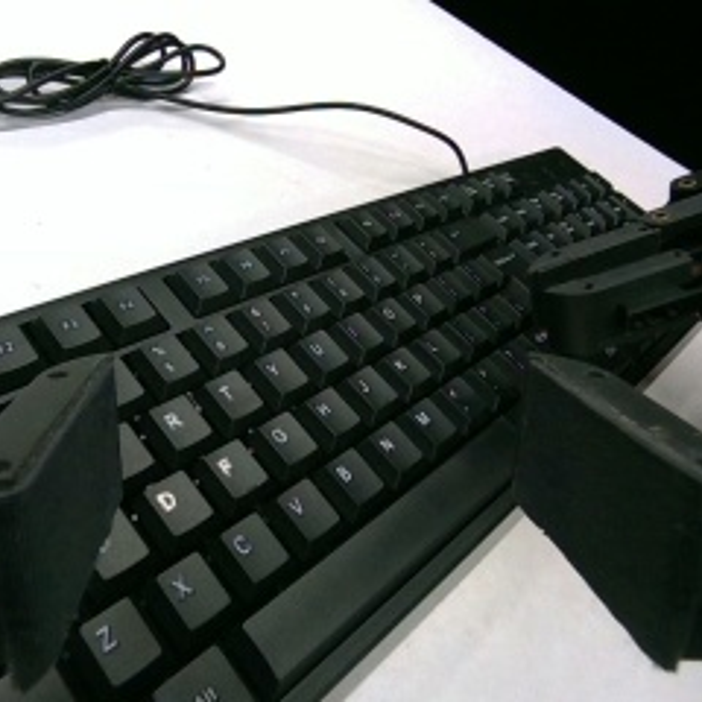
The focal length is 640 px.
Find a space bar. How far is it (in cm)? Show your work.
Location: (302, 624)
Opposite edges: (361, 532), (402, 578)
Apparent span = sqrt((402 - 361)**2 + (578 - 532)**2) = 62 px
Actual span ~ 1.5 cm
Depth = focal length * actual span / apparent span = 640 * 1.5 / 62 = 15.5 cm
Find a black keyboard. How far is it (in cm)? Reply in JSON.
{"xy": [317, 346], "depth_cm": 20.5}
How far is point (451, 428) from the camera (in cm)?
20.1
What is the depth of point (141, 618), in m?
0.136
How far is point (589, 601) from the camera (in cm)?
19.8
